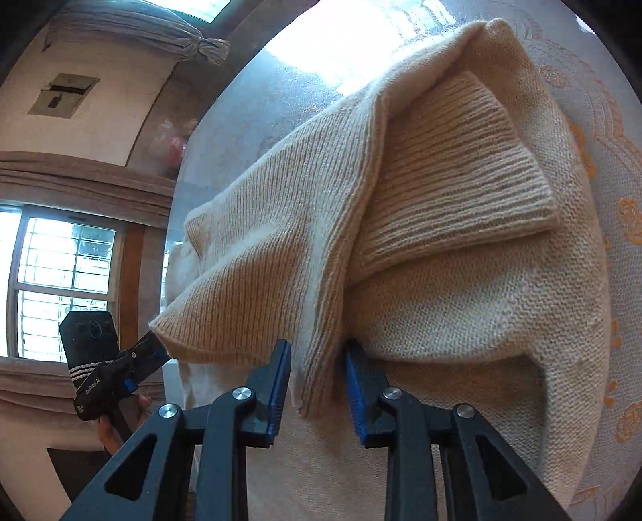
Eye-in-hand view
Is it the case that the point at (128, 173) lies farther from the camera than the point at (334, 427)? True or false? True.
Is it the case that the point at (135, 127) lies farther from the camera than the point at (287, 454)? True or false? True.
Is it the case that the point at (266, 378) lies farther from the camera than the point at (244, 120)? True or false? False.
